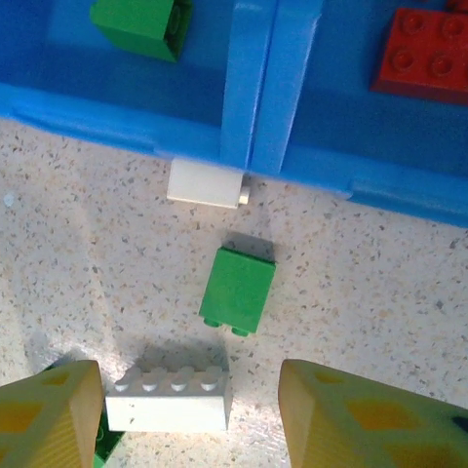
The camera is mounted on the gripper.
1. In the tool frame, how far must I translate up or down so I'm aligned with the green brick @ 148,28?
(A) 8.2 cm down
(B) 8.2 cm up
B
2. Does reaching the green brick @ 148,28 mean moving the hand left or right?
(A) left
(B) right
A
